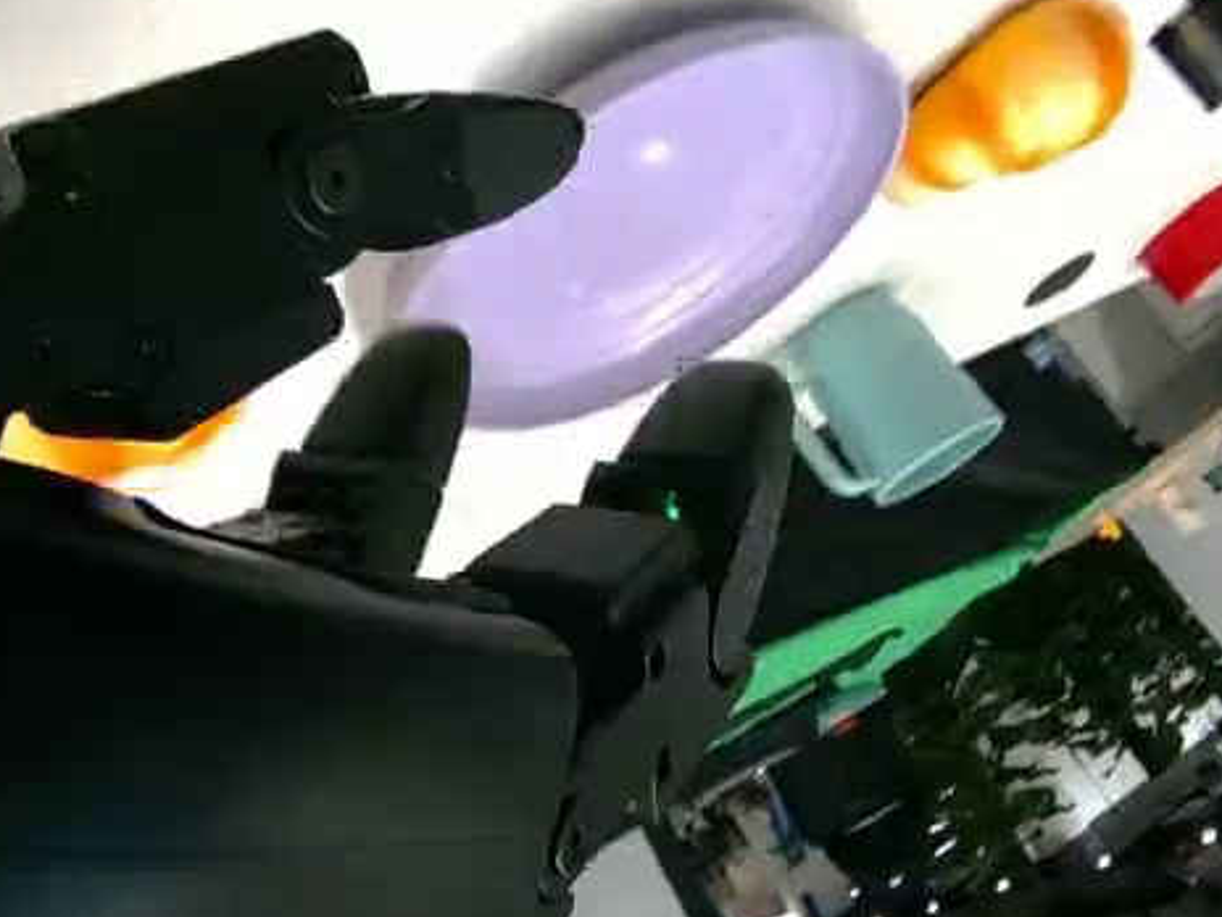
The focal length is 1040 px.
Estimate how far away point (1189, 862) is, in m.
4.179
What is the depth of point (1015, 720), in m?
3.722
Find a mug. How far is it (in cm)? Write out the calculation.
Position in the image: (886, 388)
Opposite edges: (806, 324), (939, 480)
Span in the image = √((939 − 806)² + (480 − 324)²) = 205 px
True span ≈ 11.4 cm
Distance from the camera = focal length × true span / span in the image = 1040 × 11.4 / 205 = 57.8 cm
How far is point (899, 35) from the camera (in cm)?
36.4
